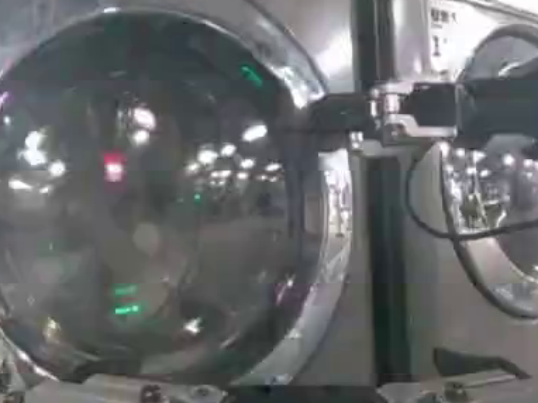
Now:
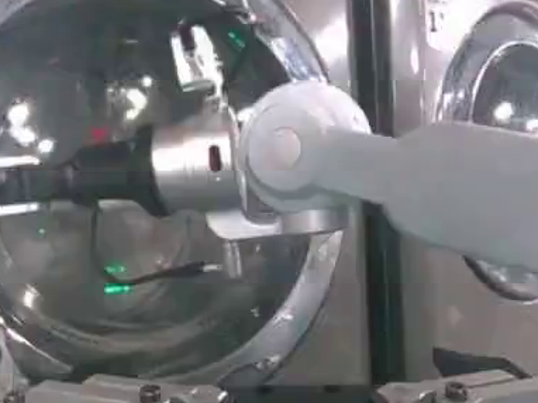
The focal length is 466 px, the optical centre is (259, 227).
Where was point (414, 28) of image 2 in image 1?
[418, 53]
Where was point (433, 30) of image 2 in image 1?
[436, 54]
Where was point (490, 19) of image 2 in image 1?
[493, 42]
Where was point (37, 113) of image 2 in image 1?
[51, 144]
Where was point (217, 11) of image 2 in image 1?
[225, 43]
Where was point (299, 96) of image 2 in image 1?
moved
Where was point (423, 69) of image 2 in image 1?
hidden
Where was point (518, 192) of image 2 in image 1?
moved
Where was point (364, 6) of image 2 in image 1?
[368, 31]
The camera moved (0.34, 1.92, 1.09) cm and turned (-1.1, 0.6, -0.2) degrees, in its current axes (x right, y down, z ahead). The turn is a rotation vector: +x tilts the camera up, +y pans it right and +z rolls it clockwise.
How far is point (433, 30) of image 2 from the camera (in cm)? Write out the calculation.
Match in image 1: (436, 54)
Lens distortion: small
With the camera's turn undone = (436, 54) rotated by (1.1, -0.6, 0.2) degrees = (432, 45)
Shift in y = 45 - 30 = 15 px
Pixels from centre = 45 - 227 = -182 px
Depth = (focal length * move down - pixels from centre * move ahead) / shift = (466 * 1.92 - (-182) * 1.09) / 15 = (894.72 - (-198.38)) / 15 = 1093.1 / 15 = 72.9 cm
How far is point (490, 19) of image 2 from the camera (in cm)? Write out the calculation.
Match in image 1: (493, 42)
Lens distortion: small
With the camera's turn undone = (493, 42) rotated by (1.1, -0.6, 0.2) degrees = (489, 33)
Shift in y = 33 - 19 = 14 px
Pixels from centre = 33 - 227 = -194 px
Depth = (focal length * move down - pixels from centre * move ahead) / shift = (466 * 1.92 - (-194) * 1.09) / 14 = (894.72 - (-211.46)) / 14 = 1106.18 / 14 = 79.0 cm
